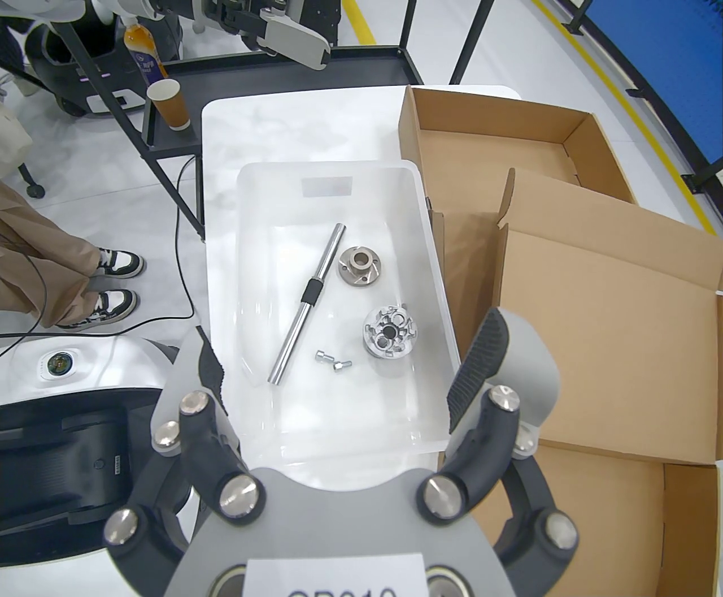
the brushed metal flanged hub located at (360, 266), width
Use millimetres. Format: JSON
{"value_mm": 55}
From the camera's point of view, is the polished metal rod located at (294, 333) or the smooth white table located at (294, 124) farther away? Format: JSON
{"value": "smooth white table"}
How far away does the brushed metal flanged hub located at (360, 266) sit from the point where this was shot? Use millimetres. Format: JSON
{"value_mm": 339}
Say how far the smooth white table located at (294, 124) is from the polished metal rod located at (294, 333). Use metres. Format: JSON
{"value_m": 0.360}
